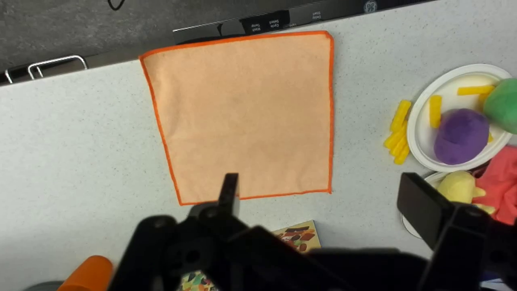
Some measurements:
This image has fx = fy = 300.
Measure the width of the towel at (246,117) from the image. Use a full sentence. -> From the image, the width of the towel at (246,117) is estimated at 282 mm.
